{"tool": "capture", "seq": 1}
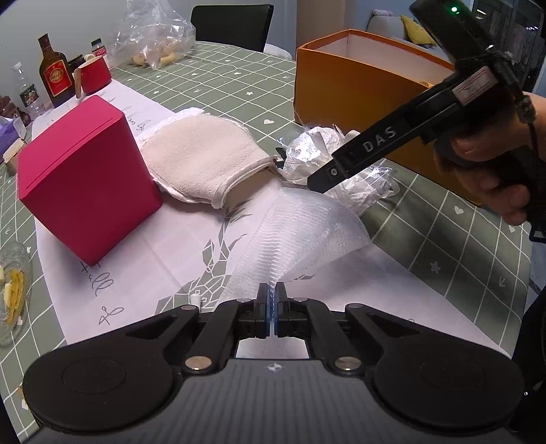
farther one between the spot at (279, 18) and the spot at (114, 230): spot at (279, 18)
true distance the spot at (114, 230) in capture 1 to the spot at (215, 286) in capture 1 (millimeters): 125
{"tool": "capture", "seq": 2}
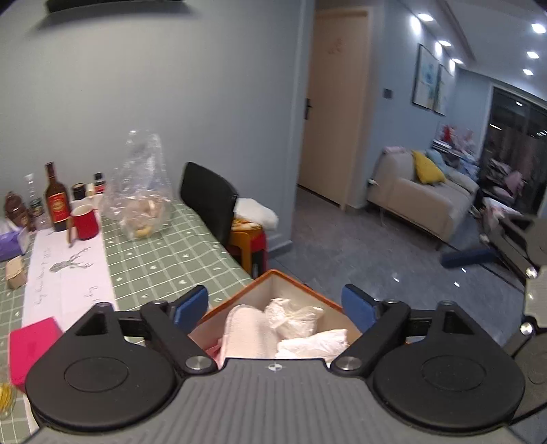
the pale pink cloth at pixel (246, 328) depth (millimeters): 371
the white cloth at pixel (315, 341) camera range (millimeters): 378
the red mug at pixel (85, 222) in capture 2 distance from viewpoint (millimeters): 649
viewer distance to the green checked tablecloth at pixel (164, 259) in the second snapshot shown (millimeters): 642
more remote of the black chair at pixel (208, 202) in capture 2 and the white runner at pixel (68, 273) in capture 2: black chair
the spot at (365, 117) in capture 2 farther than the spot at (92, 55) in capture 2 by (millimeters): 1511
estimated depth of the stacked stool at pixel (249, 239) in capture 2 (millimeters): 1116
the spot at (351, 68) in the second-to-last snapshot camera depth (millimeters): 239
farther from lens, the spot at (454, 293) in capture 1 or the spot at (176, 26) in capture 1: spot at (176, 26) in capture 1
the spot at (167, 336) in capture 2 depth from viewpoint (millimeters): 71
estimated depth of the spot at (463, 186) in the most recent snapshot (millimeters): 2655
